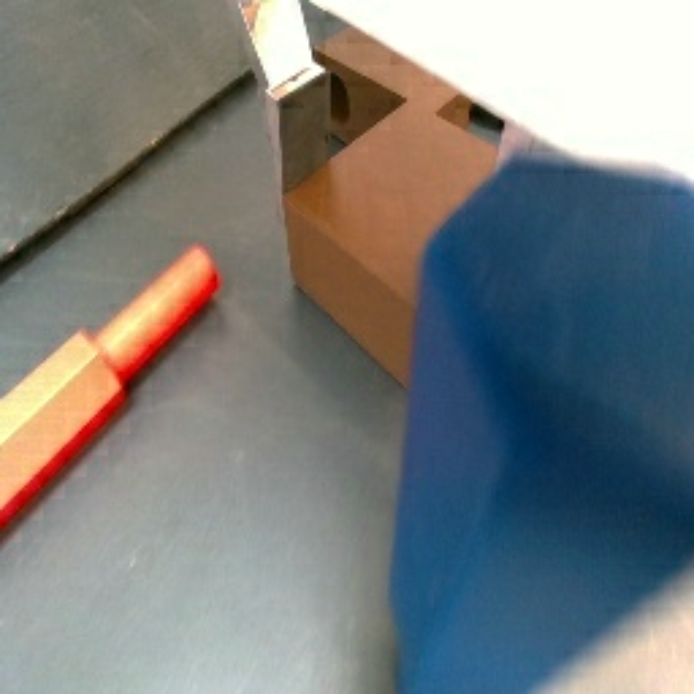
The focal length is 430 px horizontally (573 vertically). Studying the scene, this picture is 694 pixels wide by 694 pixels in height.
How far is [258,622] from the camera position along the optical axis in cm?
11.1

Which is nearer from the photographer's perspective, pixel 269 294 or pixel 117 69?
pixel 269 294

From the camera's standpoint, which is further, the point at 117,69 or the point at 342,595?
the point at 117,69

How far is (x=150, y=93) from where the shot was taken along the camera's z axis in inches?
8.63

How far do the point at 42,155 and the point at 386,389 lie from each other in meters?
0.17

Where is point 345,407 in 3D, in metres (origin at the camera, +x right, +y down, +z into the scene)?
(0.002, 0.015, 0.143)

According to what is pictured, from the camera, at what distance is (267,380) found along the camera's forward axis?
0.490 feet

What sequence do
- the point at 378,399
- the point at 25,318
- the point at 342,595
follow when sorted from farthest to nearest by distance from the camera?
the point at 25,318
the point at 378,399
the point at 342,595

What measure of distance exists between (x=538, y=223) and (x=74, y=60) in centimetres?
23.9

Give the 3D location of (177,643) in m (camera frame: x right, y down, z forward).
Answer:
(-0.042, 0.057, 0.109)

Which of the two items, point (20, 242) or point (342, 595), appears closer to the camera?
point (342, 595)

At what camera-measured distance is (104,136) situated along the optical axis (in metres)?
0.20

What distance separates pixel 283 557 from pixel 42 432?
0.08 m

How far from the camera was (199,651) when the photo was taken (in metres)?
0.11

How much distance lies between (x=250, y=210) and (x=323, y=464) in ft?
0.35

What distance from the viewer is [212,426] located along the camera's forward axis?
0.463ft

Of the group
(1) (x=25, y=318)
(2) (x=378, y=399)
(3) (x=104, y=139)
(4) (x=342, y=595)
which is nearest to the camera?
(4) (x=342, y=595)

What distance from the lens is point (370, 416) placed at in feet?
0.46

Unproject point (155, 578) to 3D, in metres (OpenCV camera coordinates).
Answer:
(-0.051, 0.048, 0.117)

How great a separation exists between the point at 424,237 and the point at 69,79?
0.17 meters

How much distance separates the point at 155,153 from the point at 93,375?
12.9 cm

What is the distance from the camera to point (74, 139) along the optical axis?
0.645ft

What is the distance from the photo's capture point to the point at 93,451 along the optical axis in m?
0.14
